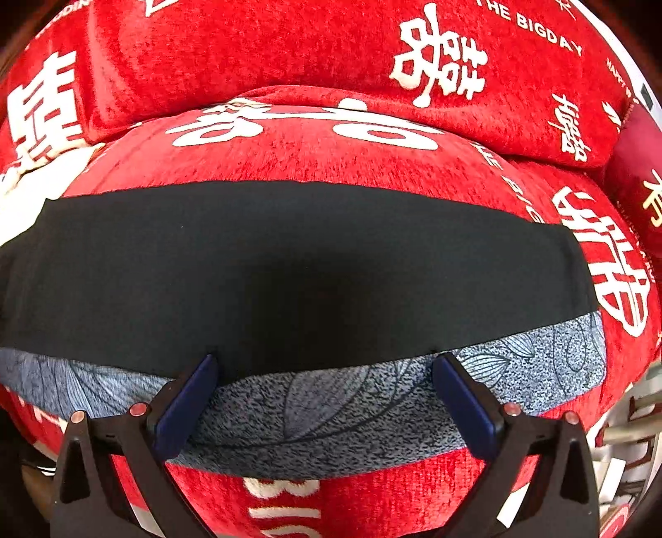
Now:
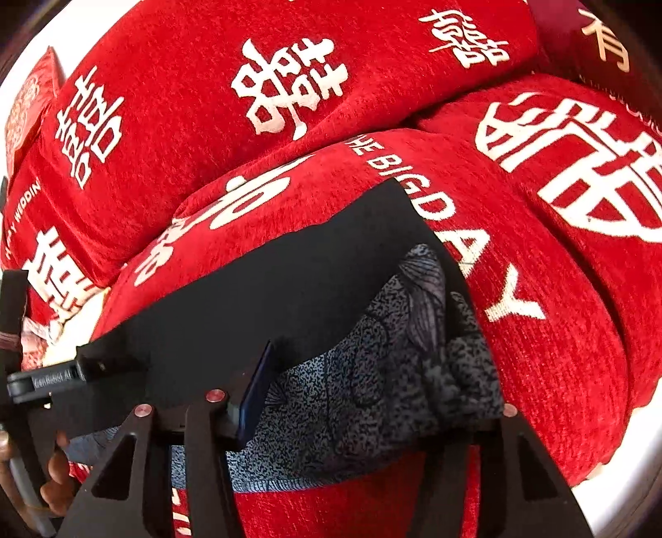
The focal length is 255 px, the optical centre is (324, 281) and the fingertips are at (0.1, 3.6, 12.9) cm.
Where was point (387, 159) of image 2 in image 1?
[513, 184]
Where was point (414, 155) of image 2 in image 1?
[529, 194]
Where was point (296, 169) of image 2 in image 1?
[436, 137]
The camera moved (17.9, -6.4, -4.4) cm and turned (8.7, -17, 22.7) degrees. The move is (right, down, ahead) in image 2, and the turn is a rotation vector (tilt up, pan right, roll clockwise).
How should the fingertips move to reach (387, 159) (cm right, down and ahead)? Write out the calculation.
Same point in image 1: (513, 184)
Lens distortion: too large to triangulate
Depth ~ 23.5 cm
Right of the camera ~ 6.5 cm
Down from the camera ~ -12.6 cm
Offset = (right, down, depth) - fingertips = (6.5, -12.6, 23.5) - (0.1, 3.6, 12.9) = (6.4, -16.2, 10.6) cm
Would the fingertips close on that exact spot? no
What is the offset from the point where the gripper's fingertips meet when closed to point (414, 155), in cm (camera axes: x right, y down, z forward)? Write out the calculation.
Same point in image 1: (529, 194)
Lens distortion: too large to triangulate
Depth ~ 22.3 cm
Right of the camera ~ 9.1 cm
Down from the camera ~ -12.8 cm
Offset = (right, down, depth) - fingertips = (9.1, -12.8, 22.3) - (0.1, 3.6, 12.9) = (9.0, -16.4, 9.4) cm
Would the fingertips close on that exact spot? no
